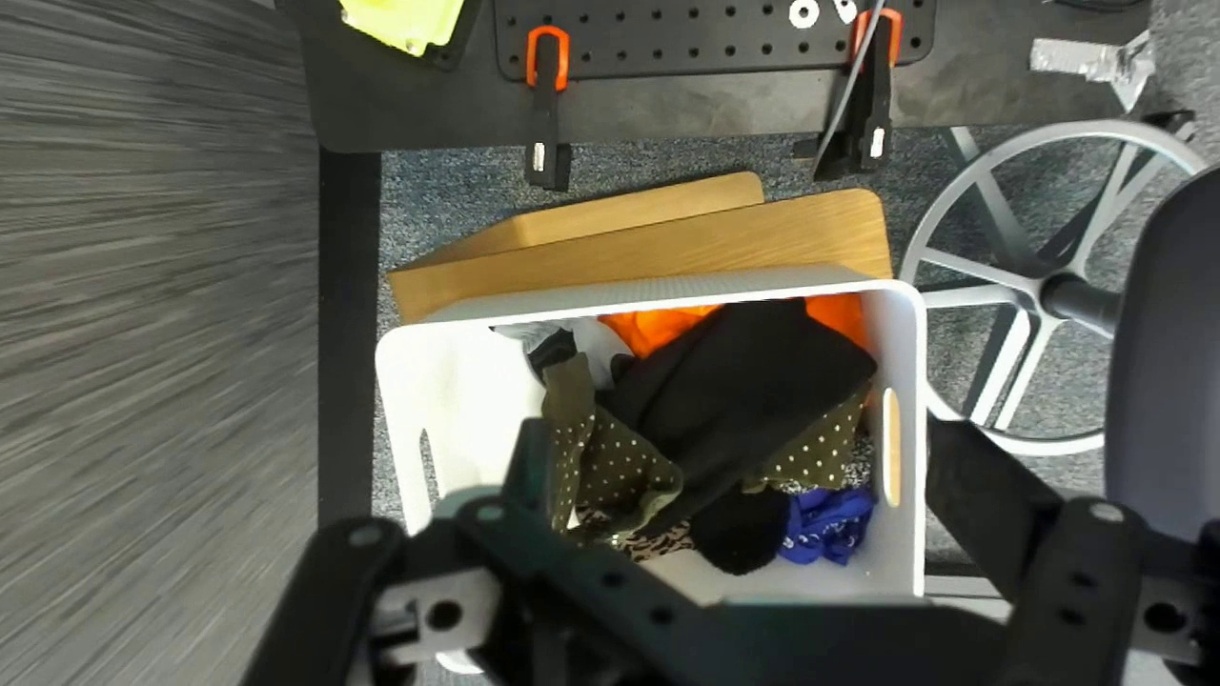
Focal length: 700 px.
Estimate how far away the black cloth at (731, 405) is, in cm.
55.9
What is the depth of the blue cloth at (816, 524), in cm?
63.8
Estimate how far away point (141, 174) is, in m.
0.659
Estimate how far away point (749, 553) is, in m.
0.646
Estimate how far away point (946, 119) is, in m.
0.516
